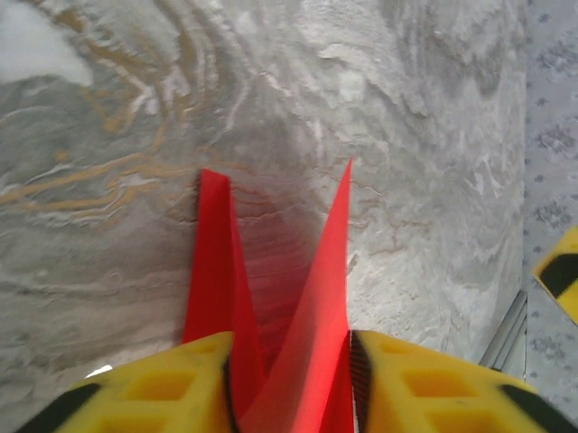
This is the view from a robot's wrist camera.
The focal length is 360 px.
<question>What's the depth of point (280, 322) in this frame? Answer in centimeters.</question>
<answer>Looks like 14.7 cm.</answer>
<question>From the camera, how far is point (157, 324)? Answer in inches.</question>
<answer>Depth: 4.2 in.</answer>
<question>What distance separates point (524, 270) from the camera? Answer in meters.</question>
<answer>Maybe 0.580 m.</answer>
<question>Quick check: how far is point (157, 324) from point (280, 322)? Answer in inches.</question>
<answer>Just about 2.2 in.</answer>
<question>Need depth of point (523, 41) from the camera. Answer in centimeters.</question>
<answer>About 46.2 cm.</answer>
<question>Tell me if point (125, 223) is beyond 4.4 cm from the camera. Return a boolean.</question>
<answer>true</answer>
